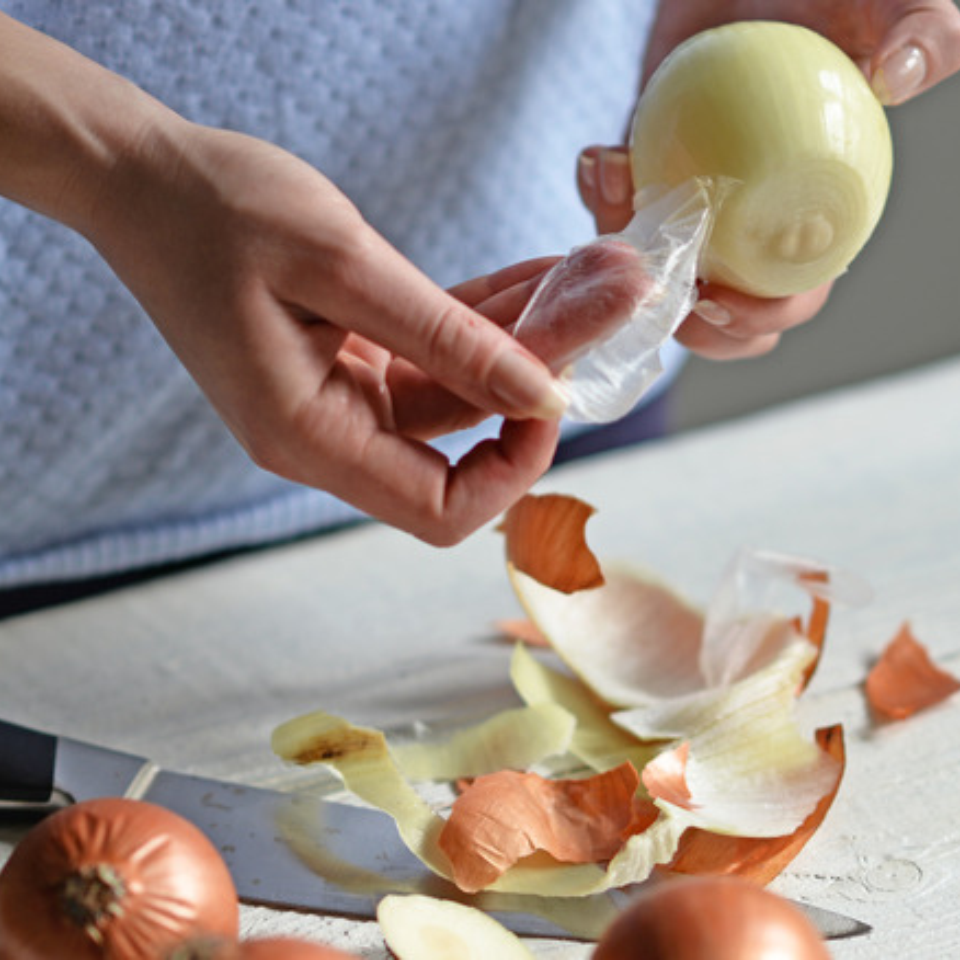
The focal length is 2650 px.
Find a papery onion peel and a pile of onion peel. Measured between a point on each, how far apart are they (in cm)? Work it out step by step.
Papery onion peel: at (538, 823), depth ≈ 78.7 cm
Pile of onion peel: at (621, 724), depth ≈ 85.0 cm
Gap in the image plane ≈ 3.1 cm
Depth gap = 85.0 − 78.7 = 6.3 cm
Total distance = √(gap in the image plane² + depth gap²) = √(3.1² + 6.3²) = 7.0 cm
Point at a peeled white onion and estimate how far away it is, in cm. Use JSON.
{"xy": [768, 152], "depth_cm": 78.2}
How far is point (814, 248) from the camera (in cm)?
81.7
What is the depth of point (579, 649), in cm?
88.6
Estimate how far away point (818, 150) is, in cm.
78.6
